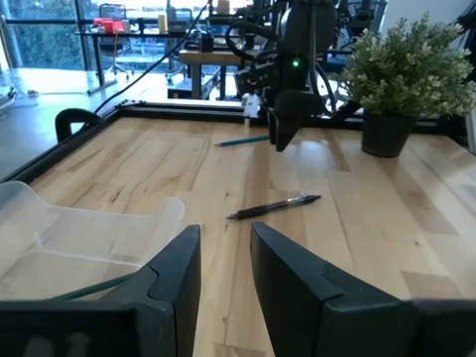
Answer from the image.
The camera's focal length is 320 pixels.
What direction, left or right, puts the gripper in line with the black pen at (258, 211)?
right

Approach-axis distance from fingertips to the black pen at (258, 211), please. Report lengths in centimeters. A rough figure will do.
28

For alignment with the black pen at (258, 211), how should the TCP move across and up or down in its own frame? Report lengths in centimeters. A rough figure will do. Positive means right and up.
(7, -12)

